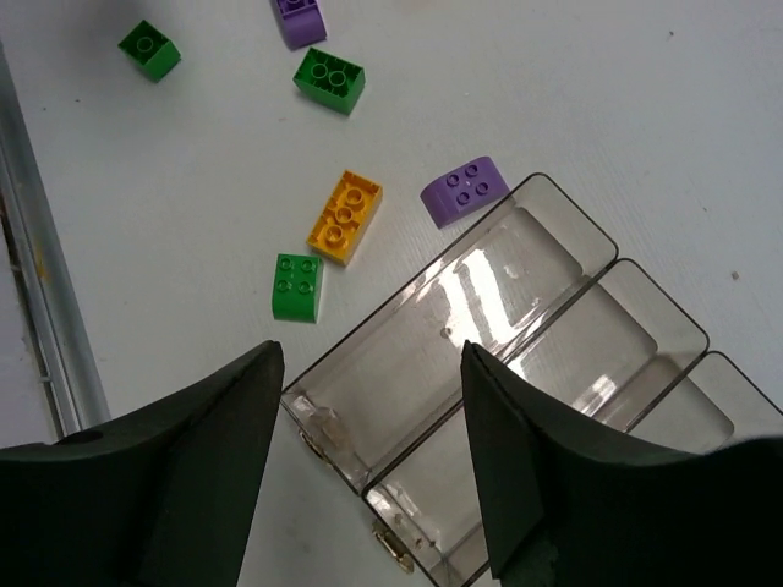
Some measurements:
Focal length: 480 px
[INFO] the green brick located at x=330, y=80 left-right offset from the fingertips: Left by 4.4cm.
[INFO] forward distance from fingertips along the tool axis to the purple brick located at x=474, y=184: 21.4cm.
[INFO] gripper tip distance to the orange-yellow lego: 22.6cm.
[INFO] the purple brick located at x=474, y=184 lateral side vs the fingertips: Right.
